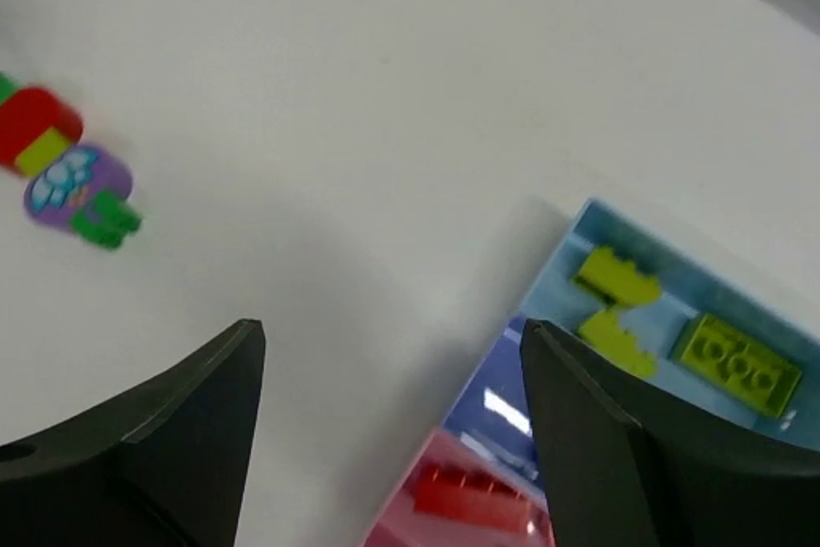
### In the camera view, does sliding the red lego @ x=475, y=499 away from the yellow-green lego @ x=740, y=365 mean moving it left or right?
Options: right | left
left

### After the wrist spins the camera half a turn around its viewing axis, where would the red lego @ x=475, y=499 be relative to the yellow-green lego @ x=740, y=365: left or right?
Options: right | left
right

